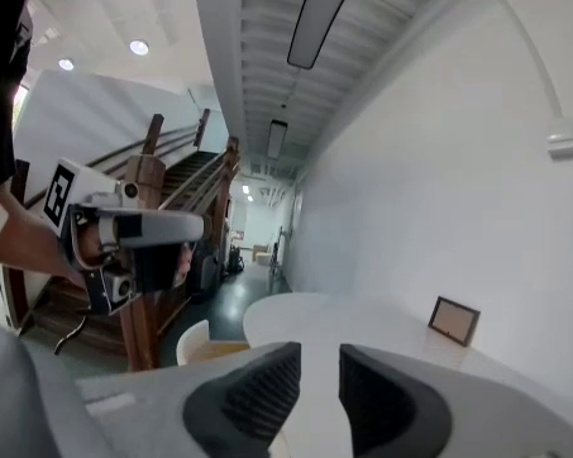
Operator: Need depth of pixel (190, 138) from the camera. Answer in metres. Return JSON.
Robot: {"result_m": 4.310}
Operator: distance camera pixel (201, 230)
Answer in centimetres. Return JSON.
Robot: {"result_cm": 16.3}
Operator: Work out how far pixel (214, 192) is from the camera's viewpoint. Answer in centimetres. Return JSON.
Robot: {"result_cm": 270.6}
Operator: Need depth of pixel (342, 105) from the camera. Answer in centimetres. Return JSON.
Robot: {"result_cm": 200.8}
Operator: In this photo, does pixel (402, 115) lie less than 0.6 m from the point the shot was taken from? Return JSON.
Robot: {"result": false}
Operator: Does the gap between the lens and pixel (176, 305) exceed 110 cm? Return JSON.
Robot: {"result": true}
